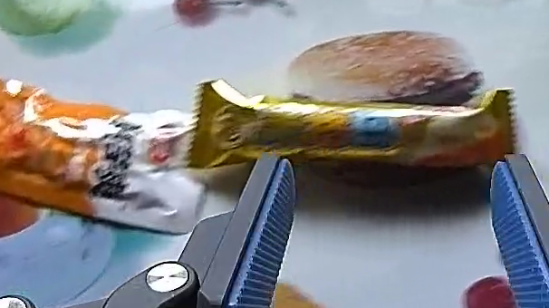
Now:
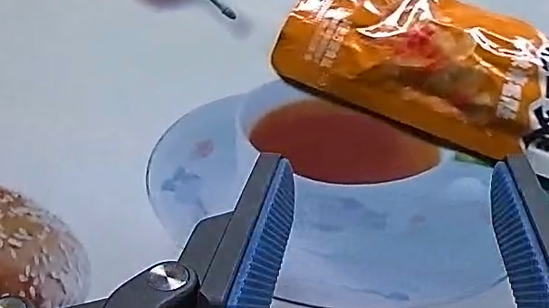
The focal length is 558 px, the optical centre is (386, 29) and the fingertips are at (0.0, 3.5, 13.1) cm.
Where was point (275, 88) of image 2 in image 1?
out of view
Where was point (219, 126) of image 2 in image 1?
out of view
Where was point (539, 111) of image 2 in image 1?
[98, 171]
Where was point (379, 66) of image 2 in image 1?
out of view
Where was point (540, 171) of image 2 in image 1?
[103, 215]
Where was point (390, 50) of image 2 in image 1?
[3, 148]
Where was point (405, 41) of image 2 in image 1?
[11, 140]
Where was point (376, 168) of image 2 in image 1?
[1, 228]
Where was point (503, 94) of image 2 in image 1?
[71, 164]
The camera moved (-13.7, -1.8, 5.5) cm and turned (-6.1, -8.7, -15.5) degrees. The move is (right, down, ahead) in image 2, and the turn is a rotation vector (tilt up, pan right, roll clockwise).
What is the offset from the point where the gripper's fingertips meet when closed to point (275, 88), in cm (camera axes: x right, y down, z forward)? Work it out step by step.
Match in image 1: out of view, so can't triangulate
Depth ≈ 15.6 cm
Right of the camera = (x − centre x) × depth ÷ focal length = (275 − 386) × 15.6 ÷ 558 = -3.1 cm
Down from the camera = (y − centre y) × depth ÷ focal length = (88 − 29) × 15.6 ÷ 558 = 1.6 cm
Offset = (right, down, depth) − fingertips = (-3.1, 1.6, 15.6) − (0.0, 3.5, 13.1) = (-3.1, -1.9, 2.5) cm
Between the fingers? no
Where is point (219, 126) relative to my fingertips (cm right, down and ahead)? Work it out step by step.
Match in image 1: out of view, so can't triangulate
Depth ≈ 14.6 cm
Right of the camera ≈ -4.6 cm
Down from the camera ≈ 2.7 cm
Offset = (right, down, depth) − fingertips = (-4.6, 2.7, 14.6) − (0.0, 3.5, 13.1) = (-4.6, -0.8, 1.5) cm
Between the fingers? no
